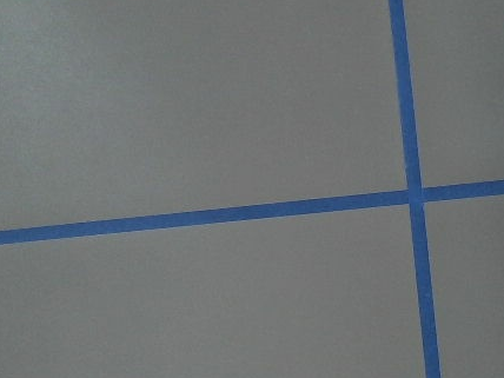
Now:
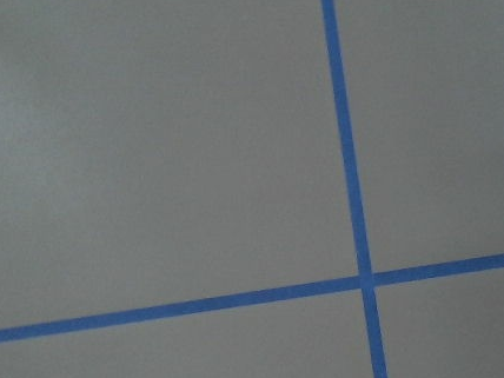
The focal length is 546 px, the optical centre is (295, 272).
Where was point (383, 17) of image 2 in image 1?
out of view
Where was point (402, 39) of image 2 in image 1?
out of view
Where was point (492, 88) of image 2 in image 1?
out of view
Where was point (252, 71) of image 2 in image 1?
out of view
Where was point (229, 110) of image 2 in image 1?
out of view
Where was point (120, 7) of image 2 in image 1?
out of view
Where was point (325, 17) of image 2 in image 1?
out of view
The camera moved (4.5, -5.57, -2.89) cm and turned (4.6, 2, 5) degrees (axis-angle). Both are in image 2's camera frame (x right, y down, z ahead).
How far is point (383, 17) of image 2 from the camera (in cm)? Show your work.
Same point in image 1: out of view, so can't triangulate
Estimated depth ≈ 46.2 cm
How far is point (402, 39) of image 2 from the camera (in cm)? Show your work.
Same point in image 1: out of view, so can't triangulate
Estimated depth ≈ 45.9 cm
